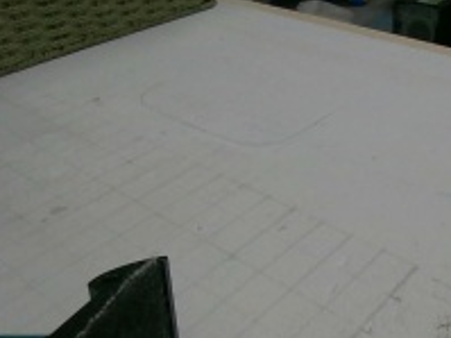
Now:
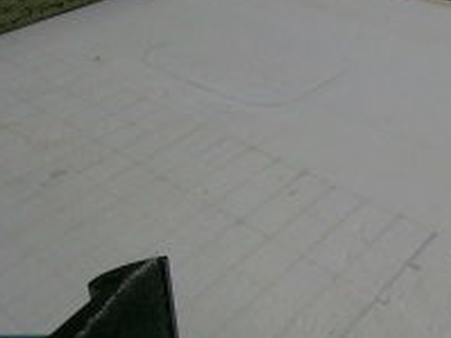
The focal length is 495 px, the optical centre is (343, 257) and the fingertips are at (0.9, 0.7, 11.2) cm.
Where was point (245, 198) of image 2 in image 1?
[237, 234]
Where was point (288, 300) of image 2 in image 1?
[277, 331]
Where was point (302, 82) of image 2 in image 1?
[292, 123]
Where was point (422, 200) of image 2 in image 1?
[404, 235]
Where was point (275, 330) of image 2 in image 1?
out of view
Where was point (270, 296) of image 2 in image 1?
[260, 327]
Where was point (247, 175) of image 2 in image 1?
[239, 211]
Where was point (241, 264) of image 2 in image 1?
[232, 296]
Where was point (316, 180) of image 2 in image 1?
[304, 216]
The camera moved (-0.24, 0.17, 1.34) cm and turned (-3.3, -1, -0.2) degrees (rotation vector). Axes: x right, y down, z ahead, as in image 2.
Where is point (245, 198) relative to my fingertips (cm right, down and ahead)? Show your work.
Same point in image 1: (237, 234)
Lens distortion: small
Corrected for the turn = (237, 234) rotated by (3.3, 1, 0.2) degrees = (246, 205)
Shift in y = 205 - 198 = 7 px, too small to triangulate
Depth by eye ≈ 24.4 cm
Right of the camera = (x - centre x) · depth / focal length = (245 - 343) · 24.4 / 495 = -4.8 cm
Down from the camera = (y - centre y) · depth / focal length = (198 - 257) · 24.4 / 495 = -2.9 cm
Offset = (right, down, depth) - fingertips = (-4.8, -2.9, 24.4) - (0.9, 0.7, 11.2) = (-5.7, -3.6, 13.2) cm
Would the fingertips close on that exact spot? no
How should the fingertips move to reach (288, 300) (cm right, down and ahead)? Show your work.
Same point in image 1: (277, 331)
Lens distortion: small
Corrected for the turn = (277, 331) rotated by (3.3, 1, 0.2) degrees = (286, 302)
Shift in x = 286 - 288 = -2 px, too small to triangulate
Depth by eye ≈ 19.8 cm
Right of the camera = (x - centre x) · depth / focal length = (288 - 343) · 19.8 / 495 = -2.2 cm
Down from the camera = (y - centre y) · depth / focal length = (300 - 257) · 19.8 / 495 = 1.7 cm
Offset = (right, down, depth) - fingertips = (-2.2, 1.7, 19.8) - (0.9, 0.7, 11.2) = (-3.1, 1.0, 8.6) cm
Would the fingertips close on that exact spot? no
